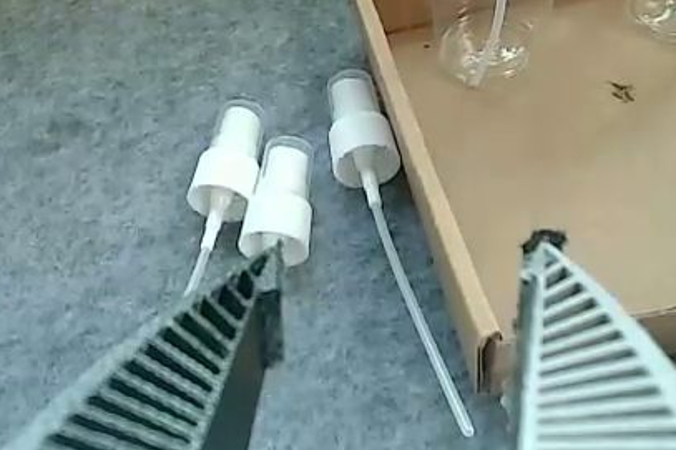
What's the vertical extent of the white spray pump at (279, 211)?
about 2.0 centimeters
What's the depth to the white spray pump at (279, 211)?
about 24.0 centimeters
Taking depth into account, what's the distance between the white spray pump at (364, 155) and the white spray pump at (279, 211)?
about 3.4 centimeters
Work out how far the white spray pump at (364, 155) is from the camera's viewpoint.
about 24.8 centimeters
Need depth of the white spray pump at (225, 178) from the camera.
about 25.2 centimeters
